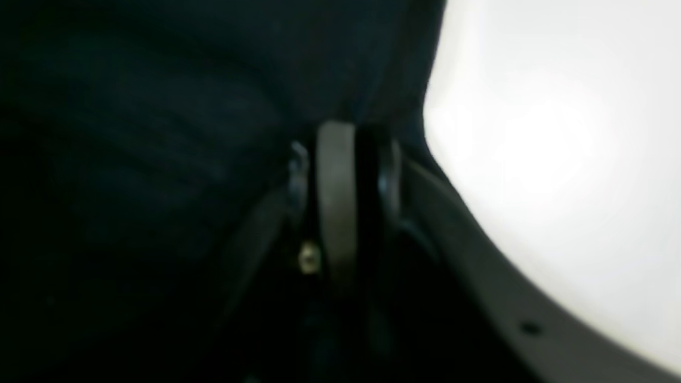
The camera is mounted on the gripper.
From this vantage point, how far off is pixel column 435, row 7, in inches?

4.2 in

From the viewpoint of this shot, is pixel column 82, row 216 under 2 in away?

nope

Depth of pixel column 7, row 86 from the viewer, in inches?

4.3 in

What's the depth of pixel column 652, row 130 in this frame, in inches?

4.6 in

